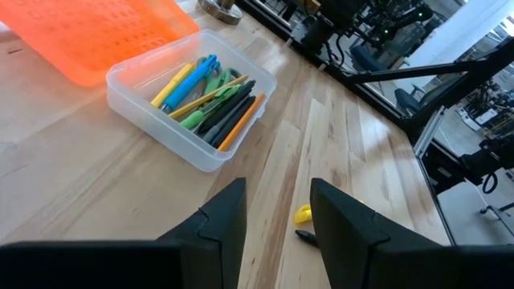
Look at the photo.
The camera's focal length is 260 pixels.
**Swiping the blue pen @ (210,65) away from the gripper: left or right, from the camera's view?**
Left.

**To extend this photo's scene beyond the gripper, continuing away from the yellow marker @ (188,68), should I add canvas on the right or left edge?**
Right.

